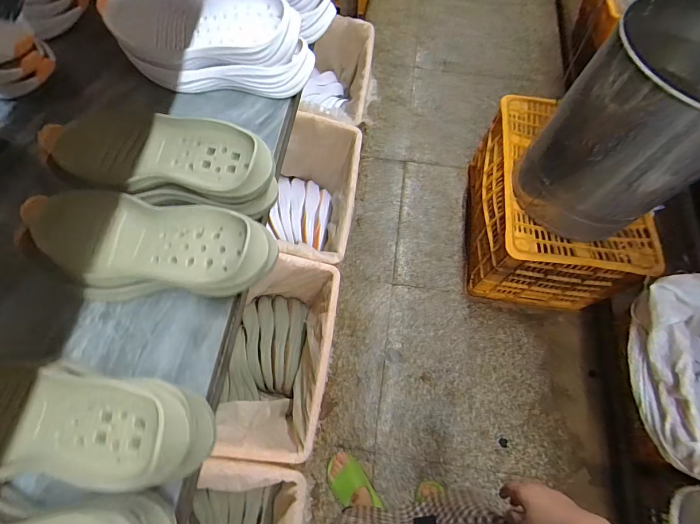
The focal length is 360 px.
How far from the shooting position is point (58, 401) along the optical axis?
0.346 meters

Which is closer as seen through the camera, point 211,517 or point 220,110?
point 220,110

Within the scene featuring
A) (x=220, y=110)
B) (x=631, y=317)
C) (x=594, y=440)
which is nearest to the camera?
(x=220, y=110)

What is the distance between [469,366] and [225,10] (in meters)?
1.288

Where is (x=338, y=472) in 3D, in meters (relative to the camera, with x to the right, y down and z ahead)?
(-0.037, 0.691, 1.182)

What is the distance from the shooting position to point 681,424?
83.4 cm

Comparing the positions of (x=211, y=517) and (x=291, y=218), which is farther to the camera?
(x=291, y=218)

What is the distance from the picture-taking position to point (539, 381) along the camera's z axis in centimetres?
132.1

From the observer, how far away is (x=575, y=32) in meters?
1.892

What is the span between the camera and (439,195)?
1638mm

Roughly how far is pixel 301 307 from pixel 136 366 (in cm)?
81.7

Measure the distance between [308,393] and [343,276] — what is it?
0.674 meters

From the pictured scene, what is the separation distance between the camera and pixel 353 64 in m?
1.438

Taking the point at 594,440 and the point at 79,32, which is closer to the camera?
the point at 79,32

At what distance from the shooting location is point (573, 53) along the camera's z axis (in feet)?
6.220

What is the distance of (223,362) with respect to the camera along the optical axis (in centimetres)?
43.7

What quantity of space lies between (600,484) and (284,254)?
4.171 ft

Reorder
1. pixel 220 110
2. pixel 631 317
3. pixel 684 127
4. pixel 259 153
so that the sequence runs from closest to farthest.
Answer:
pixel 259 153 → pixel 220 110 → pixel 684 127 → pixel 631 317

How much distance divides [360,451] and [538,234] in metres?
0.936

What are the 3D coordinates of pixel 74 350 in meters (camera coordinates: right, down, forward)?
(-0.323, 0.104, 0.423)

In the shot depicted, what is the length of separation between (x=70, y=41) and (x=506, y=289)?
4.512ft

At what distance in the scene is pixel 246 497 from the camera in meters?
0.967

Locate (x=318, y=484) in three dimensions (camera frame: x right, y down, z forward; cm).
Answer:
(-10.5, 75.0, 121.0)
